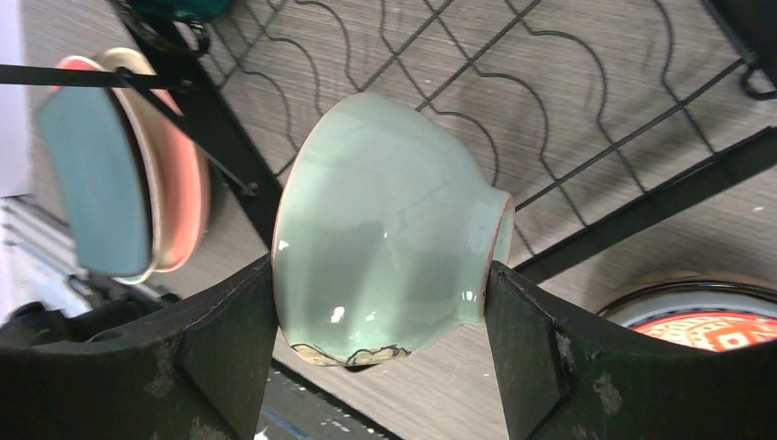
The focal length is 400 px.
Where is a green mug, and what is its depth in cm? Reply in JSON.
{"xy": [395, 219], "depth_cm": 12.6}
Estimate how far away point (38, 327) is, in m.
0.382
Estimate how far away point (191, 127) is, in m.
0.280
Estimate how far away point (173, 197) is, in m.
0.338
